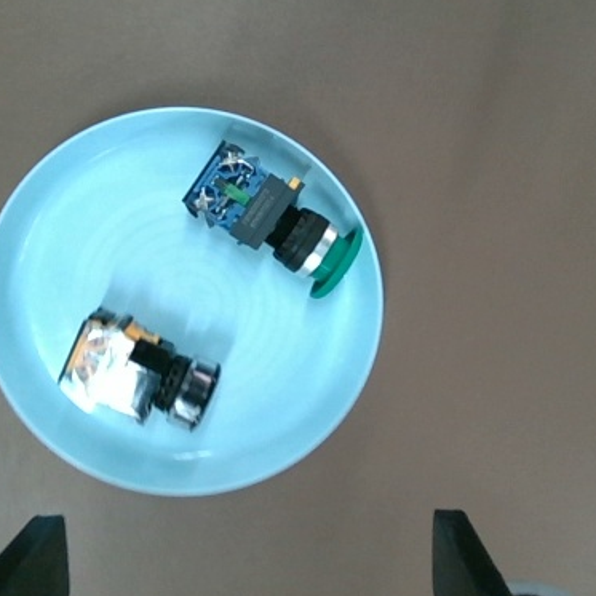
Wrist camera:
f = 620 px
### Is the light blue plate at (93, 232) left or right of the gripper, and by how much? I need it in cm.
8.3 cm to the left, approximately.

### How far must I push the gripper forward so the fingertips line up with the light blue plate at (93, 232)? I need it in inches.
Something like 5.2 in.

